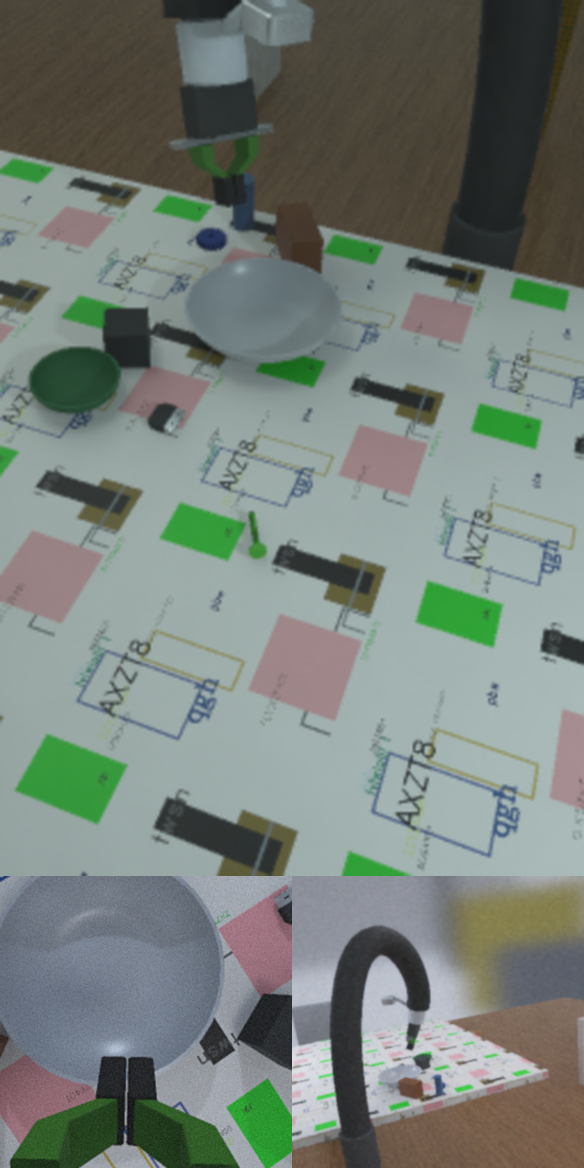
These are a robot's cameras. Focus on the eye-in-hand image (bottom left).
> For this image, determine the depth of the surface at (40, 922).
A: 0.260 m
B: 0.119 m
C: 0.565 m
A: 0.260 m
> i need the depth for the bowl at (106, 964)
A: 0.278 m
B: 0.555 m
A: 0.278 m
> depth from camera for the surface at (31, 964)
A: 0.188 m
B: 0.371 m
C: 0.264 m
C: 0.264 m
